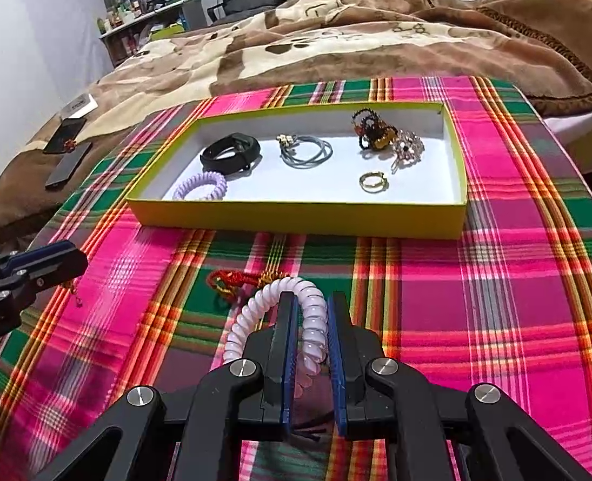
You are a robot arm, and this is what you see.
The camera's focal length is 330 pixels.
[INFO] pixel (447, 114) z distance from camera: 265 mm.
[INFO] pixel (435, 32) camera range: 752 mm.
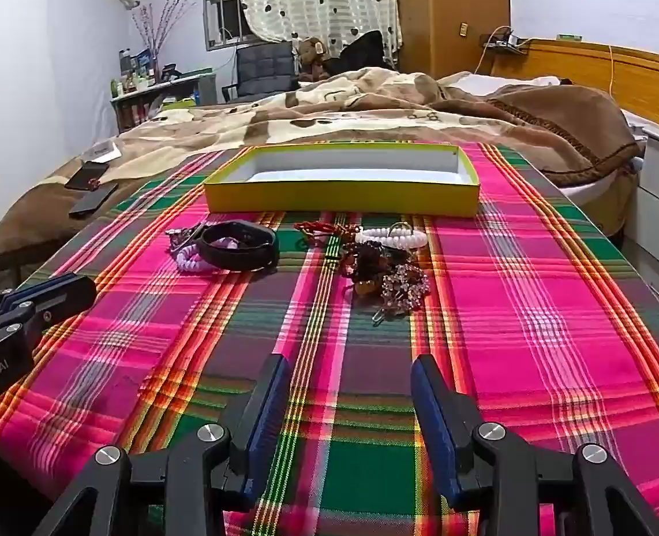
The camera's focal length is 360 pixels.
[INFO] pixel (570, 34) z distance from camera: 1155 mm.
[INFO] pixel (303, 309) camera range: 226 mm.
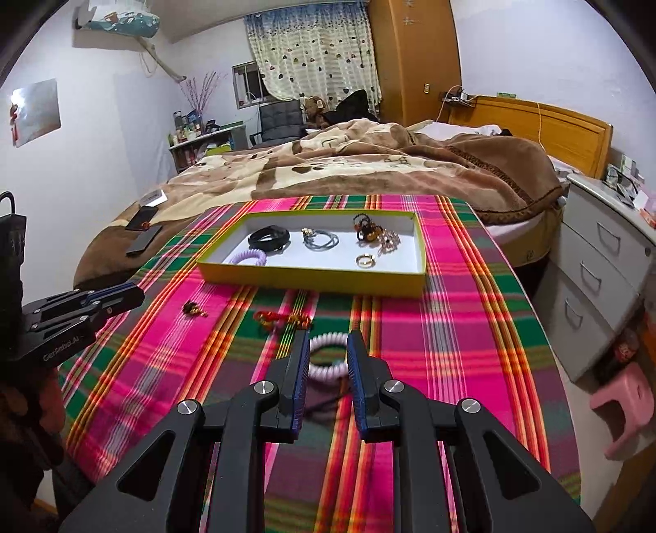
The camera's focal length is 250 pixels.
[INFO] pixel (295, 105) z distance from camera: 2153 mm.
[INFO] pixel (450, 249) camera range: 321 mm.
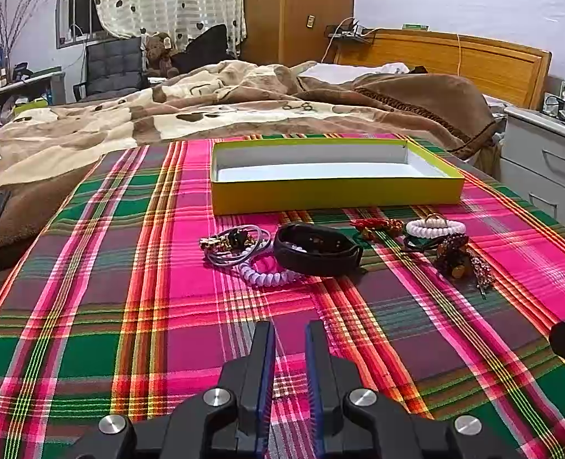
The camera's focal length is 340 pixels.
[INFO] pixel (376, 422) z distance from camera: 66 mm.
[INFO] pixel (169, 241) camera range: 283 mm.
